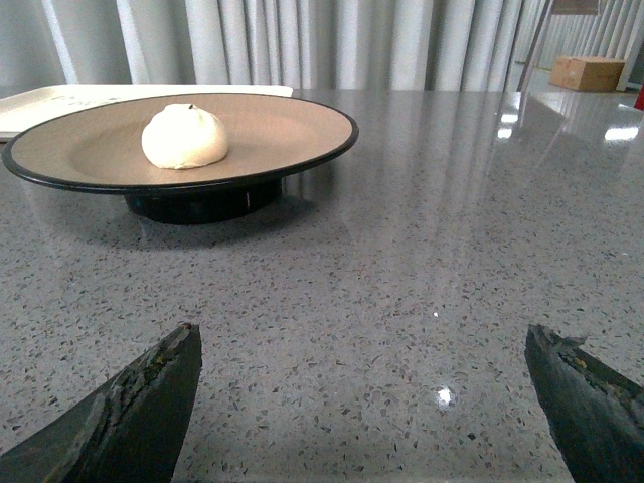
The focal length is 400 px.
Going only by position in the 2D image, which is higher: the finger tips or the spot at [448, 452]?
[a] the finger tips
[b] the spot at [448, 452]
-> a
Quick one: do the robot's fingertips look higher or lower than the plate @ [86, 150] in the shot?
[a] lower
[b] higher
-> a
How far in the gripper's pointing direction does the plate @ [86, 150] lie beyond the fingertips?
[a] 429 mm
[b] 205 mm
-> b
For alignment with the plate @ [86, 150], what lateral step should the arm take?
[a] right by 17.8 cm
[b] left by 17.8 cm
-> b
